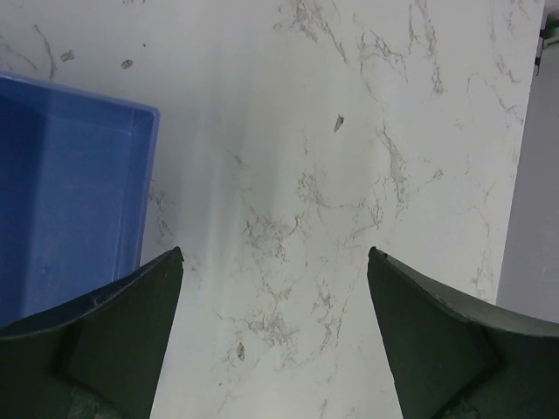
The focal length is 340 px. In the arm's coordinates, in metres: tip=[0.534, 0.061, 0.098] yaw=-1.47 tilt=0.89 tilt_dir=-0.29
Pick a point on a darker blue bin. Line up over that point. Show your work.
Darker blue bin: pixel (76, 148)
Where the gripper would land: (222, 236)
Offset right in the image ~ -0.080 m
Offset up in the image ~ 0.051 m
Image right, in the arm's axes = (cos(yaw), sin(yaw)) = (cos(-1.47), sin(-1.47)) = (0.101, -0.995)
Image up, in the arm's axes = (-sin(yaw), cos(yaw)) = (0.995, 0.101)
Move = offset right * image right + offset up * image up = -0.080 * (0.101, -0.995) + 0.051 * (0.995, 0.101) = (0.043, 0.085) m
New position = tip + move = (0.534, 0.061) + (0.043, 0.085) = (0.577, 0.146) m
Distance to move = sqrt(0.043**2 + 0.085**2) = 0.095 m
Lined up already (within 0.02 m)? 0.095 >= 0.02, so no
